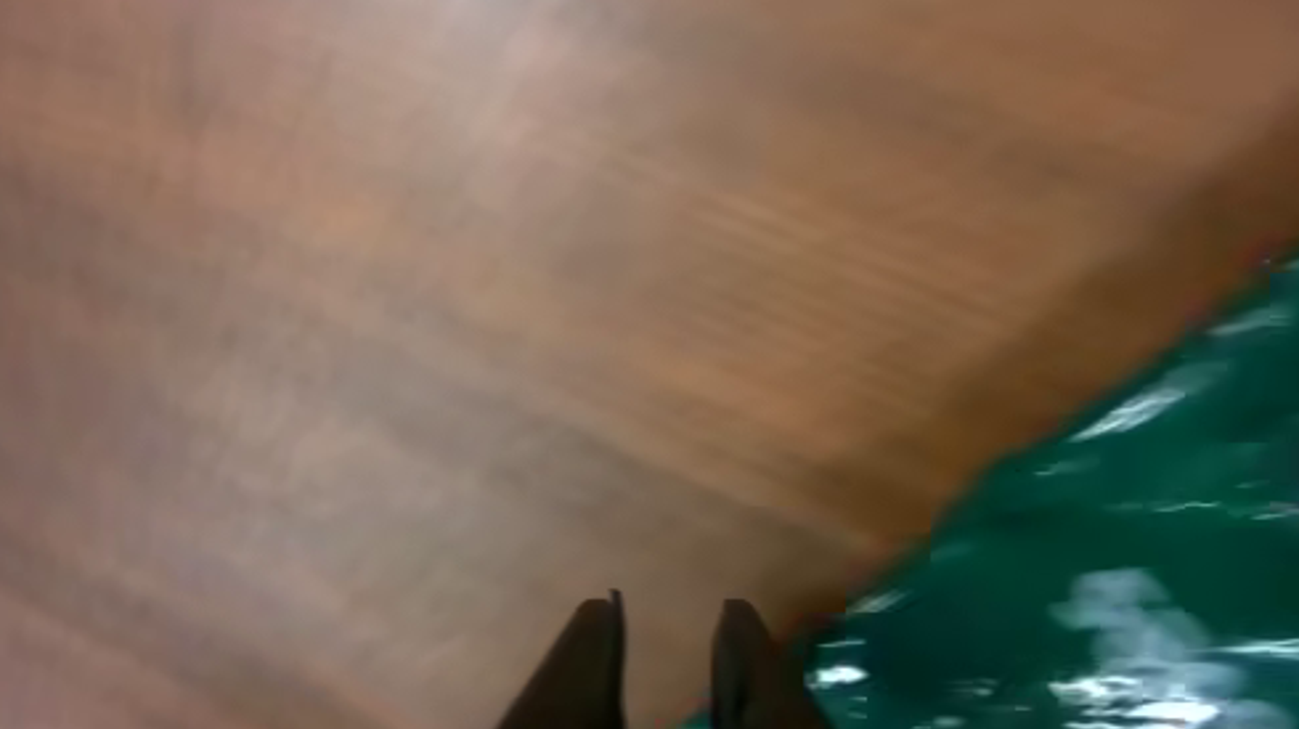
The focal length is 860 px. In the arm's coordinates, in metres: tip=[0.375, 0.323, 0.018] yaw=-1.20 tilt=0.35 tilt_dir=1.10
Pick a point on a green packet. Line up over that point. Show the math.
Green packet: at (1202, 616)
Going straight down, the gripper lands at: (718, 528)
Error right in the image: about 0.058 m
Error up in the image: about 0.001 m
Image right, in the arm's axes = (cos(yaw), sin(yaw)) = (cos(-1.20), sin(-1.20)) = (0.362, -0.932)
Image up, in the arm's axes = (-sin(yaw), cos(yaw)) = (0.932, 0.362)
Move = error right * image right + error up * image up = 0.058 * (0.362, -0.932) + 0.001 * (0.932, 0.362) = (0.022, -0.054) m
Target = tip + move = (0.375, 0.323) + (0.022, -0.054) = (0.397, 0.269) m
Distance to move = sqrt(0.022^2 + (-0.054)^2) = 0.058 m
Already lined up (within 0.02 m)? 0.058 >= 0.02, so no
